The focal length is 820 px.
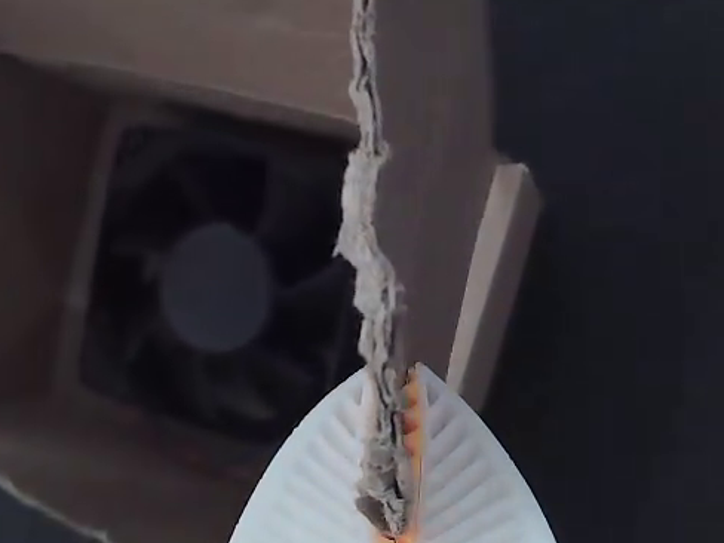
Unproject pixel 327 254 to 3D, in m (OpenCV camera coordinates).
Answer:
(-0.011, -0.005, 0.256)

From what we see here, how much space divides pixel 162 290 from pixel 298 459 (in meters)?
0.163

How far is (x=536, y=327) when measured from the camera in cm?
26.0

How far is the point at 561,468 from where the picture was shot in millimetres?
256

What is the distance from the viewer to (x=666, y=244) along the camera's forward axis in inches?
9.78

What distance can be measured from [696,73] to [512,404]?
12.7 cm

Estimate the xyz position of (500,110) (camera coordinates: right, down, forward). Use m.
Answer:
(0.046, -0.053, 0.264)

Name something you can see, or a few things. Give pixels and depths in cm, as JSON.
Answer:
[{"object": "fan", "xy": [214, 288], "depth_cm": 26.5}]

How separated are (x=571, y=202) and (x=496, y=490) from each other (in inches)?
6.29

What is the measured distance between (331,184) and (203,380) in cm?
7.9

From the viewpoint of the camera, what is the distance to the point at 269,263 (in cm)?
26.0

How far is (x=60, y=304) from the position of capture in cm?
30.5

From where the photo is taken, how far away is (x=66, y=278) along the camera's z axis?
304mm

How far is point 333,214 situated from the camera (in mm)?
257

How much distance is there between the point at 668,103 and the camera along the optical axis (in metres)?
0.248
